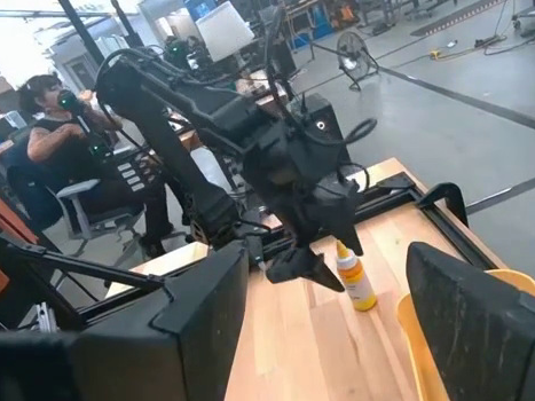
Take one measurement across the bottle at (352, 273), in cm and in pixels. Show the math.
Physical span ≈ 11.3 cm
Opposite edges: (338, 240), (368, 310)
Span in pixels = sqrt((368 - 338)^2 + (310 - 240)^2) = 76 px
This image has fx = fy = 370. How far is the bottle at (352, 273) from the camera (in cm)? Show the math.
Distance from the camera = focal length * physical span / span in pixels = 370 * 11.3 / 76 = 55.0 cm
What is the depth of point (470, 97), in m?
3.321
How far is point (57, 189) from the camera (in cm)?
218.7
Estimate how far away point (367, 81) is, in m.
4.830
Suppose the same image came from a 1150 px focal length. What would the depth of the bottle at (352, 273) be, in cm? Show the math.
Distance from the camera = focal length * physical span / span in pixels = 1150 * 11.3 / 76 = 171.0 cm
